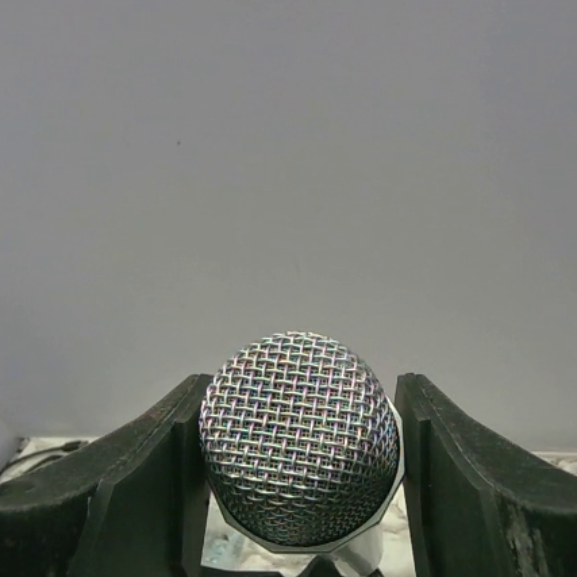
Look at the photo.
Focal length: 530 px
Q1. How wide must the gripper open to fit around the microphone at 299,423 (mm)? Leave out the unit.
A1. 45

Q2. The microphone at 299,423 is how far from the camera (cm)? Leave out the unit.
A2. 10.8

